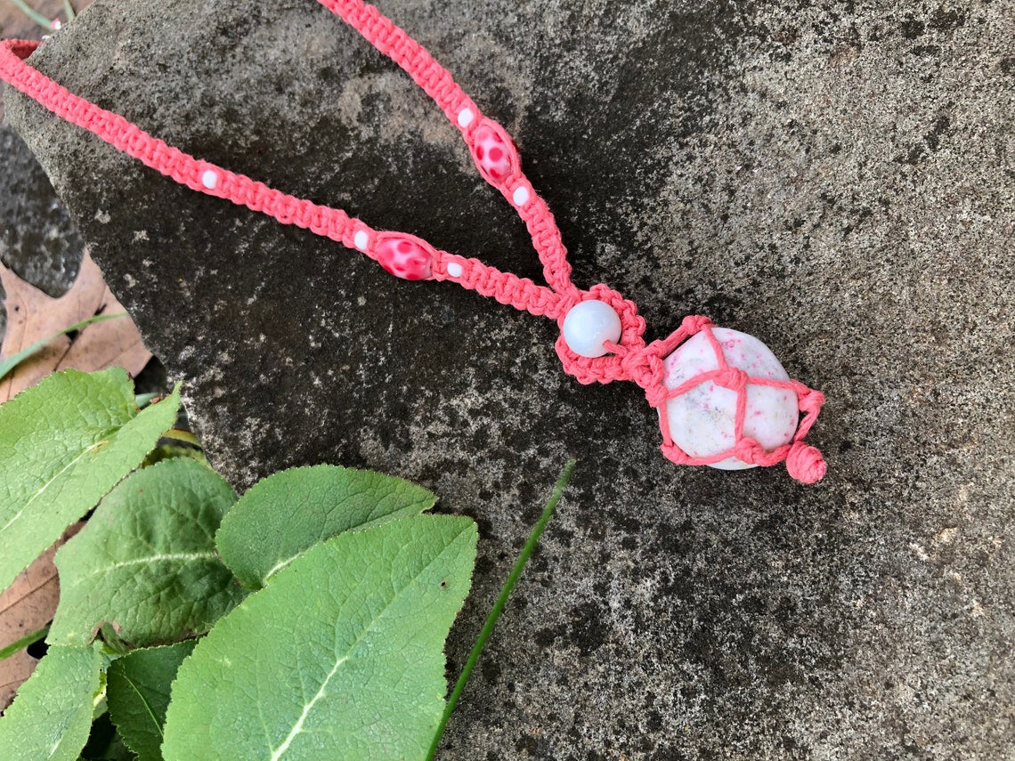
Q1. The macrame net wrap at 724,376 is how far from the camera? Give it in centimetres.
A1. about 19.7 cm

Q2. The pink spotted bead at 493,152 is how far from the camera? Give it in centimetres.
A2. about 22.0 cm

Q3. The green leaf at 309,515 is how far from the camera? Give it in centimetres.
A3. about 21.8 cm

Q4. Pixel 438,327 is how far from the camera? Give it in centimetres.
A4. about 23.0 cm

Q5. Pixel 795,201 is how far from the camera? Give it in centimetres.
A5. about 22.0 cm

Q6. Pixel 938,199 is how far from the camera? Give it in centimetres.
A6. about 21.6 cm

